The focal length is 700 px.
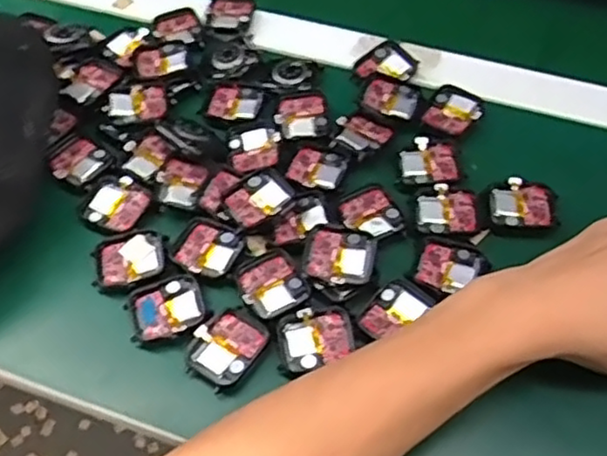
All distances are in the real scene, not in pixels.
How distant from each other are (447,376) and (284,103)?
9.72 inches

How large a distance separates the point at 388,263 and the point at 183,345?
0.131 metres

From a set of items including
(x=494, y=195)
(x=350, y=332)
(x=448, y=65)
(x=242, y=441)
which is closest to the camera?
(x=242, y=441)

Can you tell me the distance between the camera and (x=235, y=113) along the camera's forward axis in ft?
1.659

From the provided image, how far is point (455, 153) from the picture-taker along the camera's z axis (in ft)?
1.550

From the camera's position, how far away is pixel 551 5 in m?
0.555

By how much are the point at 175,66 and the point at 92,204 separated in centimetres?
12.6

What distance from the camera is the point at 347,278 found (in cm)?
41.2

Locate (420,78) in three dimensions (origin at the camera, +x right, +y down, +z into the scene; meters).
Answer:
(0.089, -0.114, 0.524)

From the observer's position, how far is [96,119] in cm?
50.3

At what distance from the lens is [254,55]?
1.754 ft

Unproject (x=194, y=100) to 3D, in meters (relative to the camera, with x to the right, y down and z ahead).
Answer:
(-0.081, -0.094, 0.520)

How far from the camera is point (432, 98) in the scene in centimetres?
49.7

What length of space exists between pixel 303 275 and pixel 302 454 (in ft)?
0.400

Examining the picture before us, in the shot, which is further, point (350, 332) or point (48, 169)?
point (48, 169)

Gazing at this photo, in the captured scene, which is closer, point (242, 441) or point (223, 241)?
point (242, 441)

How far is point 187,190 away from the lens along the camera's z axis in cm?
46.5

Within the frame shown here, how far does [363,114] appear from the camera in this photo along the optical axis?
48.8cm

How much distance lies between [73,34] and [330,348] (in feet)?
1.084

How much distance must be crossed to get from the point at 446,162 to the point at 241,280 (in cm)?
16.0

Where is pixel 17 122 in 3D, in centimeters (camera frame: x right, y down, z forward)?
(-18.3, -6.7, 45.6)

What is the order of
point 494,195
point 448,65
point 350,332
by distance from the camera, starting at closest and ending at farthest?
point 350,332, point 494,195, point 448,65

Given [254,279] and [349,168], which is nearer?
[254,279]
